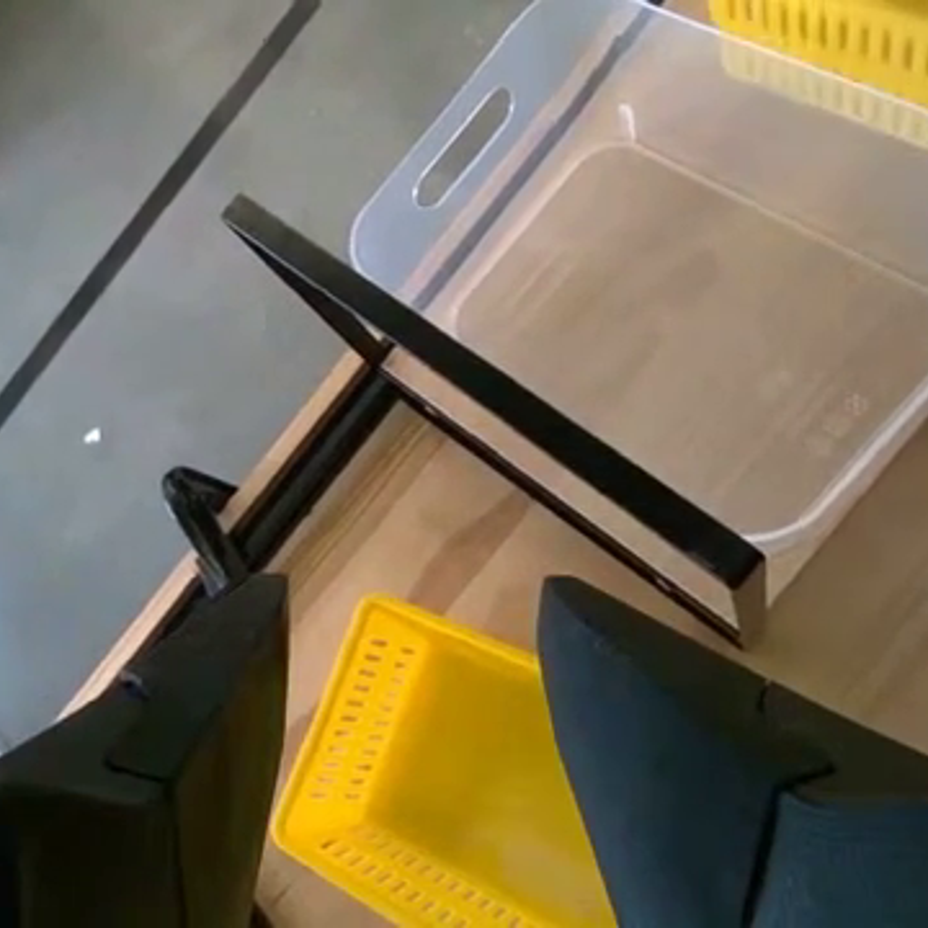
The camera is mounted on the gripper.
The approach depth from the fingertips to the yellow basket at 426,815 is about 212 millimeters.
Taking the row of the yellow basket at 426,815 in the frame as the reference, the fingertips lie above it.
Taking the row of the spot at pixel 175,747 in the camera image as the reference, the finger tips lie above it.
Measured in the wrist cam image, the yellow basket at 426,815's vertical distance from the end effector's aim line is 227 millimeters down.
